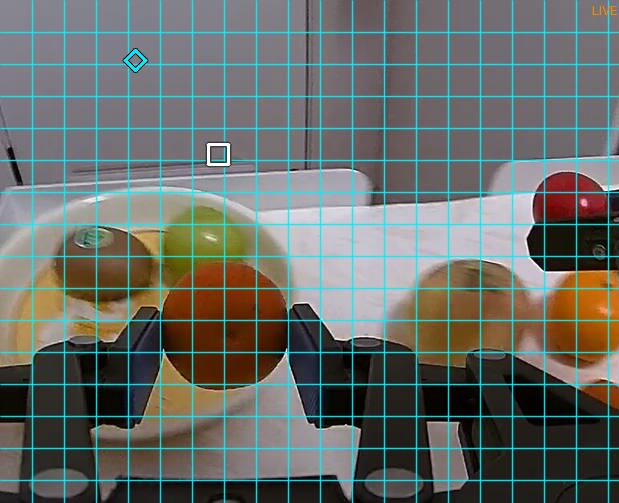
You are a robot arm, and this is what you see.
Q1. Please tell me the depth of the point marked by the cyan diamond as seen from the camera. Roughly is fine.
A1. 118 centimeters

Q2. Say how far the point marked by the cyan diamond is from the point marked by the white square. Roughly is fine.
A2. 32 centimeters

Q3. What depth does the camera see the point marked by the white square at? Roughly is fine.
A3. 139 centimeters

